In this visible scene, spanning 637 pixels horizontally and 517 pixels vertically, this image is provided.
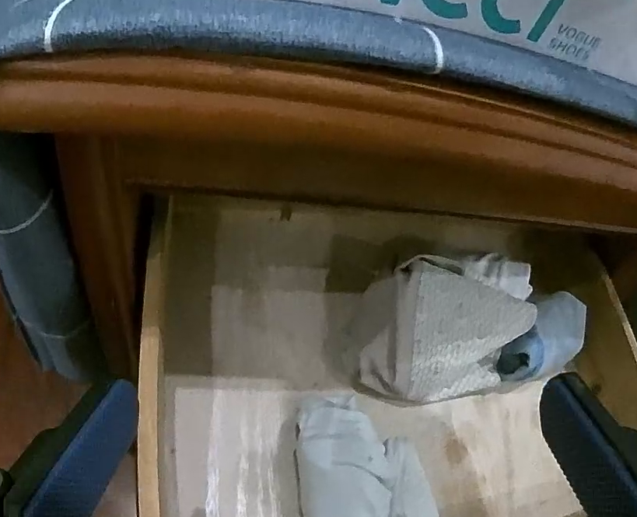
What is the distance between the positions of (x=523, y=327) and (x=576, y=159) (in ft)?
0.555

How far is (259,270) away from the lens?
1.169ft

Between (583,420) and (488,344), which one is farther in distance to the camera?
(488,344)

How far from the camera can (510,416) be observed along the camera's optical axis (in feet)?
1.113

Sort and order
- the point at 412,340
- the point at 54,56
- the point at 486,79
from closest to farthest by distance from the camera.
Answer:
the point at 54,56, the point at 486,79, the point at 412,340

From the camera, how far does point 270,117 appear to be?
143 mm

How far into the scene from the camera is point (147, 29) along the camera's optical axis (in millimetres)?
122

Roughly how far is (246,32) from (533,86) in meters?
0.107

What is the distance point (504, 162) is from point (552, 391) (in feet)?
0.325

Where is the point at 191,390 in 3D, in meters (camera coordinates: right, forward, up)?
(-0.081, 0.291, -0.085)

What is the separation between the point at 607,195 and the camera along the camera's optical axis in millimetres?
194

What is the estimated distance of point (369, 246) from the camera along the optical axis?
0.395 m

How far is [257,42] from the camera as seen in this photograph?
5.18 inches

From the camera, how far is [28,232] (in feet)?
0.641

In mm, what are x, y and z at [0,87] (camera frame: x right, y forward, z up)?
(-101, 120, 52)

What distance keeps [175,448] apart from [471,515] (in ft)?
0.665

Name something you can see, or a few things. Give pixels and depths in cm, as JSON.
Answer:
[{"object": "open drawer", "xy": [157, 410], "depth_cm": 21.6}]

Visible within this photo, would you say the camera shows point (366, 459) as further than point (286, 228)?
No
